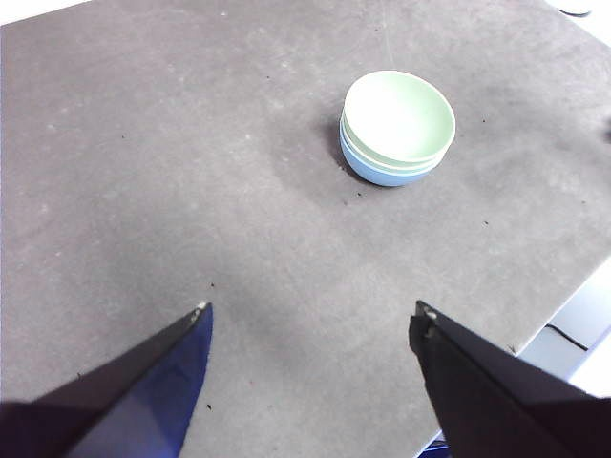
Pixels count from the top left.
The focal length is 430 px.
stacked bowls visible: yes
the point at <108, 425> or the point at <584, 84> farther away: the point at <584, 84>
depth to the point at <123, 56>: 63.5cm
